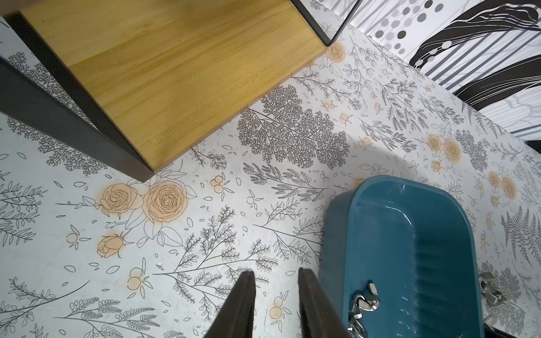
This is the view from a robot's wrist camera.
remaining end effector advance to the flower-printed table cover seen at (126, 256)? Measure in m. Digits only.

0.057

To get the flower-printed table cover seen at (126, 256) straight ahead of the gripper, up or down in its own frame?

down

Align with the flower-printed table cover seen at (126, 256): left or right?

left

